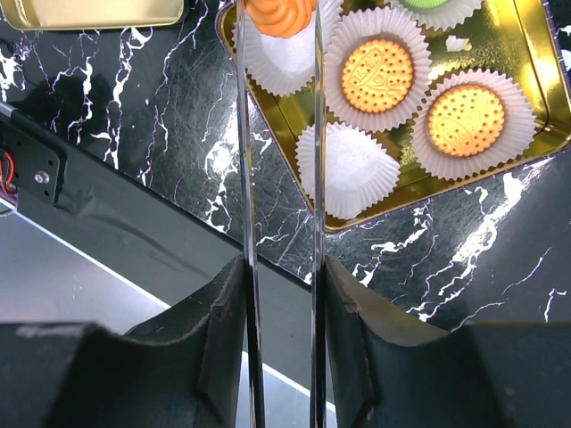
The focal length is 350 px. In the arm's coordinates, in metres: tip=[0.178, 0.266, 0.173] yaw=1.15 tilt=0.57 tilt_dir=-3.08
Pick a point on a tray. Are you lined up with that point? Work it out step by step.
Tray: pixel (508, 33)
Going straight down, the gripper lands at: (336, 181)
Error right in the image: about 0.103 m
Error up in the image: about 0.100 m
Image right, in the arm's axes = (cos(yaw), sin(yaw)) = (cos(1.15), sin(1.15)) = (0.408, 0.913)
Image up, in the arm's axes = (-sin(yaw), cos(yaw)) = (-0.913, 0.408)
Move = error right * image right + error up * image up = 0.103 * (0.408, 0.913) + 0.100 * (-0.913, 0.408) = (-0.049, 0.135) m
New position = tip + move = (0.178, 0.266) + (-0.049, 0.135) = (0.129, 0.401) m
Distance to move = sqrt((-0.049)^2 + 0.135^2) = 0.144 m
Lined up (within 0.02 m)? 0.144 >= 0.02, so no
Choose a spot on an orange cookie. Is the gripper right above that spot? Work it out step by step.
Orange cookie: pixel (377, 78)
Going straight down, the gripper lands at: (336, 181)
Error right in the image: about 0.025 m
Error up in the image: about 0.075 m
Image right, in the arm's axes = (cos(yaw), sin(yaw)) = (cos(1.15), sin(1.15)) = (0.408, 0.913)
Image up, in the arm's axes = (-sin(yaw), cos(yaw)) = (-0.913, 0.408)
Move = error right * image right + error up * image up = 0.025 * (0.408, 0.913) + 0.075 * (-0.913, 0.408) = (-0.058, 0.053) m
New position = tip + move = (0.178, 0.266) + (-0.058, 0.053) = (0.120, 0.319) m
Distance to move = sqrt((-0.058)^2 + 0.053^2) = 0.079 m
Lined up (within 0.02 m)? 0.079 >= 0.02, so no
